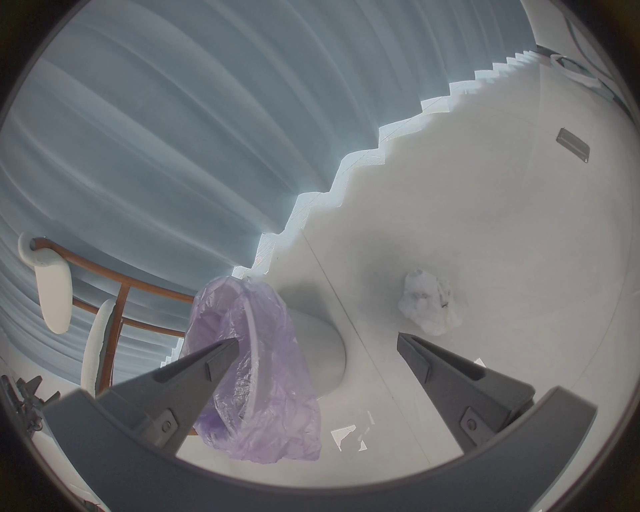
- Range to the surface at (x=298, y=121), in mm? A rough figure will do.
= 355
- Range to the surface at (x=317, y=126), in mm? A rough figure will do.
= 409
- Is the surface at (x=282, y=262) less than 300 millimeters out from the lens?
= No
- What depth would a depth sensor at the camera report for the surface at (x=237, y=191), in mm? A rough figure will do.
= 404
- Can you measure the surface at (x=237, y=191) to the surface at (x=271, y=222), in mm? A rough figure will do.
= 143
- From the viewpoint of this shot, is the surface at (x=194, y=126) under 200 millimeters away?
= No
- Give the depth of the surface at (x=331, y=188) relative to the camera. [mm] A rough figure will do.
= 510
